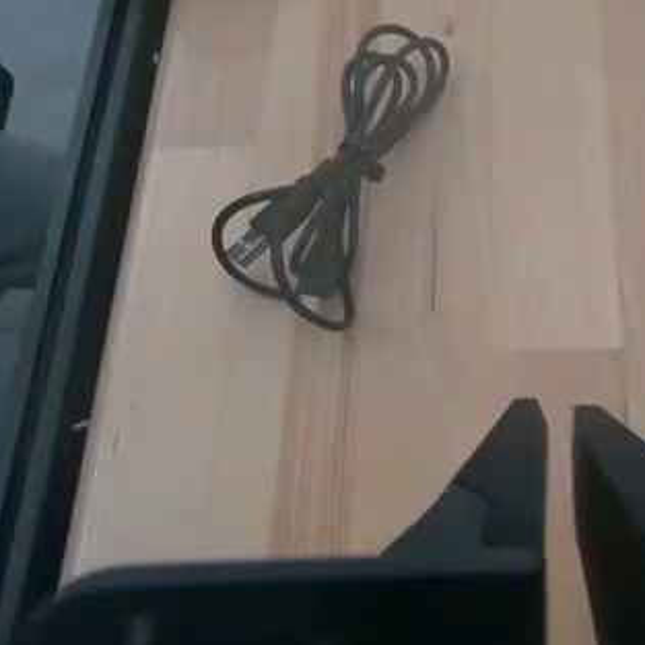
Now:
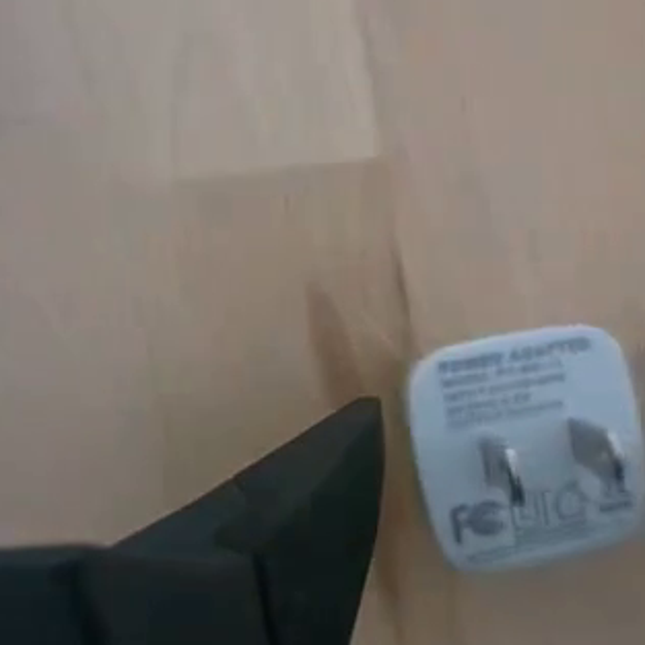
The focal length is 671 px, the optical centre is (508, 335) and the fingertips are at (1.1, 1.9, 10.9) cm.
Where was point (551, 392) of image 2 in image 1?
out of view
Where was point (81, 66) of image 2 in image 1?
[481, 290]
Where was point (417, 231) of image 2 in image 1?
[638, 388]
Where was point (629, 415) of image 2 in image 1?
out of view
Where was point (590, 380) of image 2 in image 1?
out of view
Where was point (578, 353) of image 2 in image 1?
out of view
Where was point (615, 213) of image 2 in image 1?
out of view
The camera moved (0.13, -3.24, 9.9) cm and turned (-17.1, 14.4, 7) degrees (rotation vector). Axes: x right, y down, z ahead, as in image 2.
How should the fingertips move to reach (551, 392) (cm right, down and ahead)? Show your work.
Match in image 1: out of view, so can't triangulate
Depth ≈ 9.2 cm
Right of the camera = (x - centre x) · depth / focal length = (551 - 508) · 9.2 / 671 = 0.6 cm
Down from the camera = (y - centre y) · depth / focal length = (392 - 335) · 9.2 / 671 = 0.8 cm
Offset = (right, down, depth) - fingertips = (0.6, 0.8, 9.2) - (1.1, 1.9, 10.9) = (-0.5, -1.1, -1.7) cm
Between the fingers? maybe
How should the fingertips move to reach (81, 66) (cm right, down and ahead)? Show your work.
Match in image 1: (481, 290)
Lens distortion: small
Without the rotation = (481, 290) rotated by (17.1, -14.4, -7) degrees = (278, 86)
Shift in x = 278 - 81 = 197 px
Pixels from centre = 278 - 508 = -230 px
Depth = (focal length · move right - pixels from centre · move ahead) / shift = (671 · 0.13 - (-230) · 9.9) / 197 = (87.23 - (-2277)) / 197 = 2364.23 / 197 = 12.0 cm
Right of the camera = (x - centre x) · depth / focal length = (81 - 508) · 12.0 / 671 = -7.6 cm
Down from the camera = (y - centre y) · depth / focal length = (66 - 335) · 12.0 / 671 = -4.8 cm
Offset = (right, down, depth) - fingertips = (-7.6, -4.8, 12.0) - (1.1, 1.9, 10.9) = (-8.7, -6.7, 1.1) cm
Between the fingers? no
